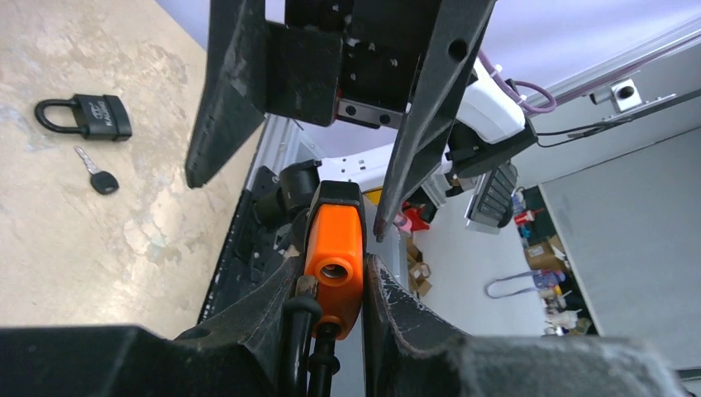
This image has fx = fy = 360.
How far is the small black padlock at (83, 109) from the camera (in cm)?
42.9
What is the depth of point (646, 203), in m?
2.61
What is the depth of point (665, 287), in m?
2.28
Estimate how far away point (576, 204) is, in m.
2.87
